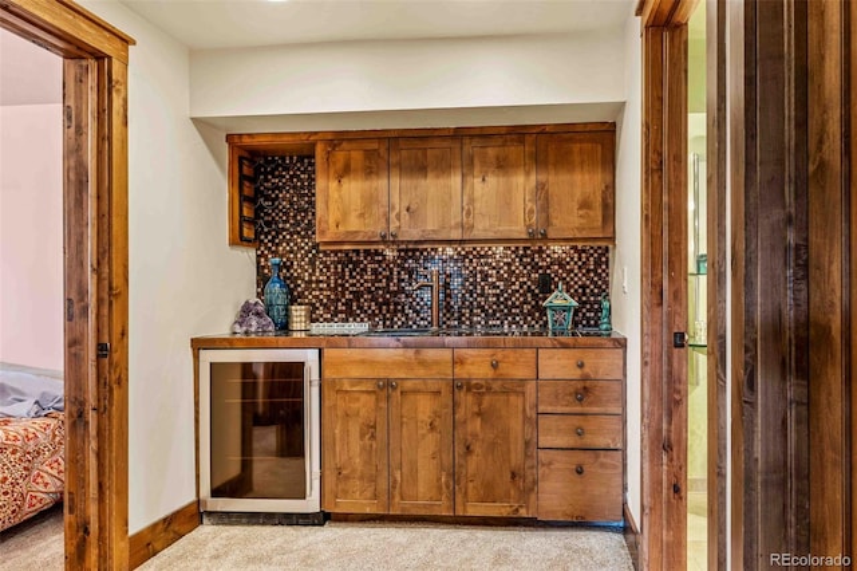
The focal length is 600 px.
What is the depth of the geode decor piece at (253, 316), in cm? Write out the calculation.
Edge pixels: (231, 327), (275, 327)
Real size ≈ 25.0 cm
Size in pixels = 275 − 231 = 44 px
Depth = focal length × real size ÷ size in pixels = 600 × 25.0 ÷ 44 = 340.9 cm
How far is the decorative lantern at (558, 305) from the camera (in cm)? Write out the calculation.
Edge pixels: (562, 283), (549, 335)
Real size ≈ 29.6 cm
Size in pixels = √((562 − 549)² + (335 − 283)²) = 54 px
Depth = focal length × real size ÷ size in pixels = 600 × 29.6 ÷ 54 = 328.9 cm
